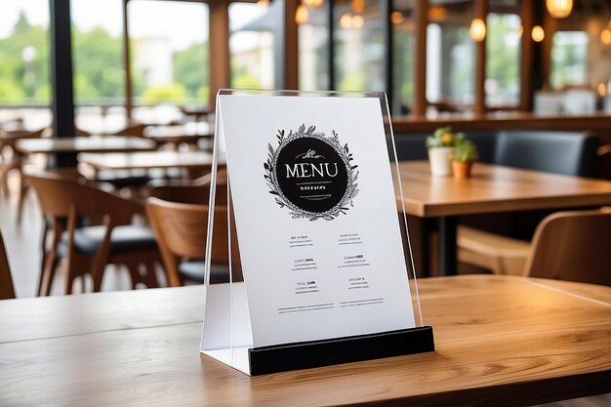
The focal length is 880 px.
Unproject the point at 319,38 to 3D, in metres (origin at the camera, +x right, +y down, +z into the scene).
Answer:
(0.21, -2.47, 13.10)

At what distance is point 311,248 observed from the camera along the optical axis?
1043 millimetres

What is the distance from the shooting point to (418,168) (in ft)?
13.0

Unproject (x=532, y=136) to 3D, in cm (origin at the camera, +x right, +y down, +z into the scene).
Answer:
(140, -41, 540)

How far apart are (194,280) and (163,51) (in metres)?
10.3

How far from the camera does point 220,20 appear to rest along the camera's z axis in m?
13.1

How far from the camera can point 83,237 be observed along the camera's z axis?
3.98 metres

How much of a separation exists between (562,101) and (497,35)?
209cm

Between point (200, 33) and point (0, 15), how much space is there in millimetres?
3675

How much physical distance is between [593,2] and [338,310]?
1338 cm

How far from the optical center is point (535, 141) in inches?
210

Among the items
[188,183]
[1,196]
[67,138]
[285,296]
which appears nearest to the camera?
[285,296]

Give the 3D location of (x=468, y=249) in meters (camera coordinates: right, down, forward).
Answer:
(0.74, 0.21, 3.97)

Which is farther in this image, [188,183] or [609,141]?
[609,141]

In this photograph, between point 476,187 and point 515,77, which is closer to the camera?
point 476,187

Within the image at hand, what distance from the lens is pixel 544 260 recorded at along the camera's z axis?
8.16 ft

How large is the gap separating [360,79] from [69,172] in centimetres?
858

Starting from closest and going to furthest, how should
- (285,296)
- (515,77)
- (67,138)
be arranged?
1. (285,296)
2. (67,138)
3. (515,77)

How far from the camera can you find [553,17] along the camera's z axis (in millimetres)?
12953

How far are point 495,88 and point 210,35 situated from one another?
14.7 feet

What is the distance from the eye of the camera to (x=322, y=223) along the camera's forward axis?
1.06m

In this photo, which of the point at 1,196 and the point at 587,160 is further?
the point at 1,196

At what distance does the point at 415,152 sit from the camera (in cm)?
532
